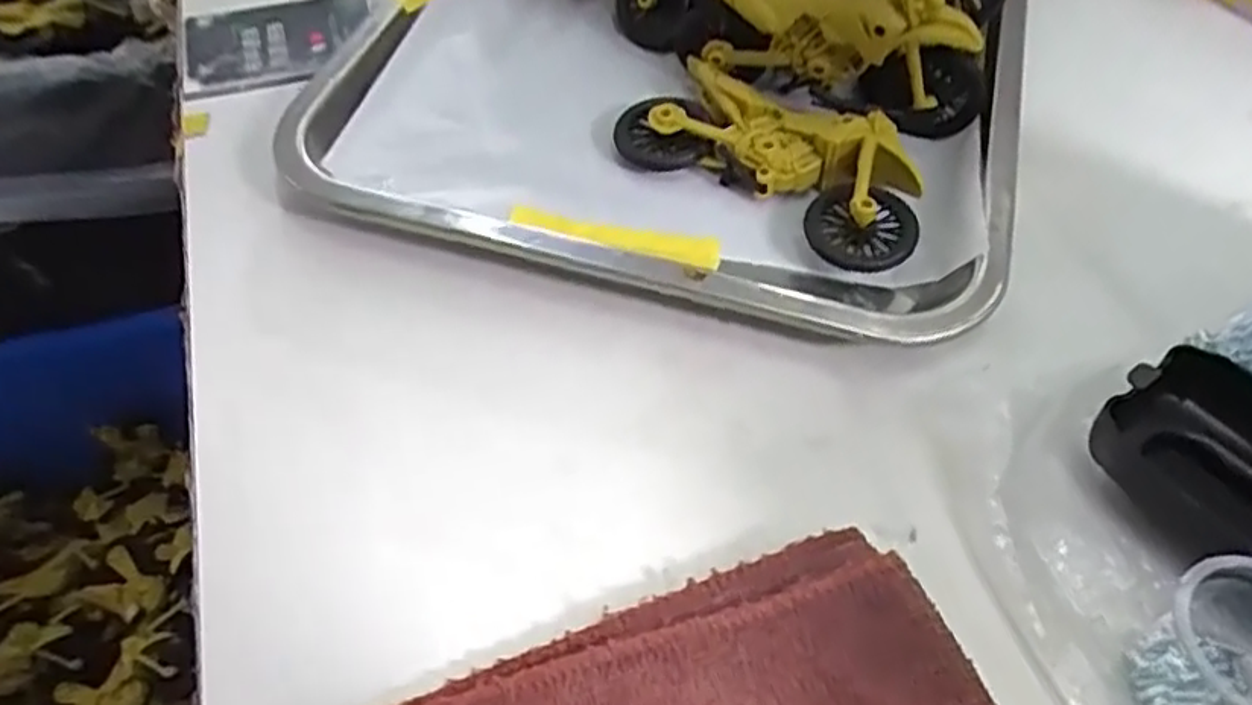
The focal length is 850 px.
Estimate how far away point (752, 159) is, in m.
0.308
